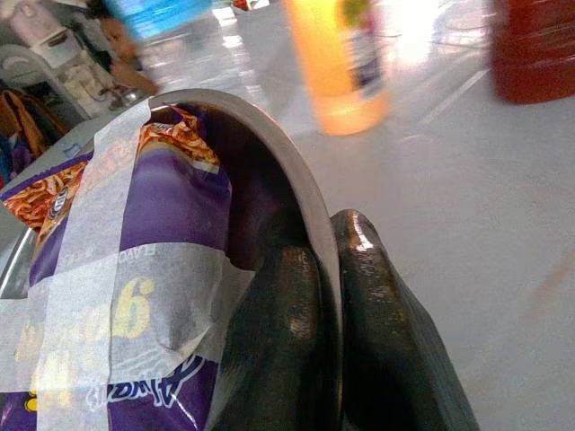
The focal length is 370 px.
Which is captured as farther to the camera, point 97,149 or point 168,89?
point 168,89

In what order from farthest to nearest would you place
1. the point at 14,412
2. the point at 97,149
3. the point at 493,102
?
1. the point at 493,102
2. the point at 97,149
3. the point at 14,412

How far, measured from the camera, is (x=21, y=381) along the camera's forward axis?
10.0 centimetres

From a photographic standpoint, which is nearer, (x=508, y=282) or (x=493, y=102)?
(x=508, y=282)

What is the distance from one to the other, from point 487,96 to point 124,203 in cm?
22.0

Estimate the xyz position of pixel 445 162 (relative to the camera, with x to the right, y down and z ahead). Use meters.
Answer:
(0.084, -0.026, 0.194)

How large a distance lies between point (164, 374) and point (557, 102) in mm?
232

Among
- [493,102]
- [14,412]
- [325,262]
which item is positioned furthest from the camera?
[493,102]

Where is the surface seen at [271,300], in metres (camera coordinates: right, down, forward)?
(-0.003, 0.015, 0.061)

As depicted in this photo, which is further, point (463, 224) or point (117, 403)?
point (463, 224)

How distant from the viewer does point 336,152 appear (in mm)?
236

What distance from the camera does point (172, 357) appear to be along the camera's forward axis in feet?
0.276

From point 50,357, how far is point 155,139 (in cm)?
7.0

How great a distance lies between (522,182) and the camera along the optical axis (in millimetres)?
167

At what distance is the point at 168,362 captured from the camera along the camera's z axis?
0.083 m

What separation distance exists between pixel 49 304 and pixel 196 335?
0.170 ft

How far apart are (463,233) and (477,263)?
16 millimetres

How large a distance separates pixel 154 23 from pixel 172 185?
0.143 m

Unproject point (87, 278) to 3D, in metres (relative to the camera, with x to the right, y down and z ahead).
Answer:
(-0.057, 0.019, 0.103)

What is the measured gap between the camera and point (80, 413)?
0.080m

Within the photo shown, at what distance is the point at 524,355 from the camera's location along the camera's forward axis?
4.52 inches

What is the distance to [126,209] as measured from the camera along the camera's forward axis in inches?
4.25

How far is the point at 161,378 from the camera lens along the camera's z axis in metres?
0.080
